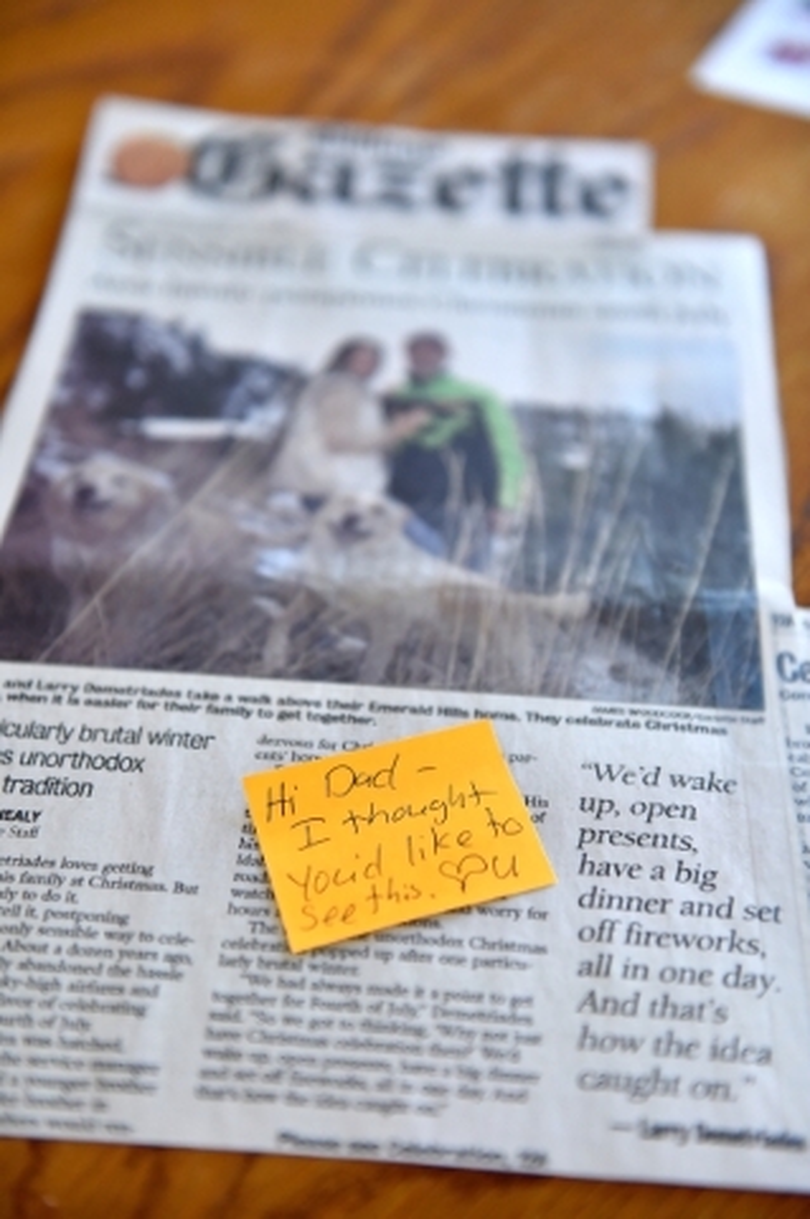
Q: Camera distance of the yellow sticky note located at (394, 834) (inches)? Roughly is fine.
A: Its depth is about 12 in.
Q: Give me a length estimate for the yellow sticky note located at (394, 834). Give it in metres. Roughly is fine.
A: 0.05 m, roughly.
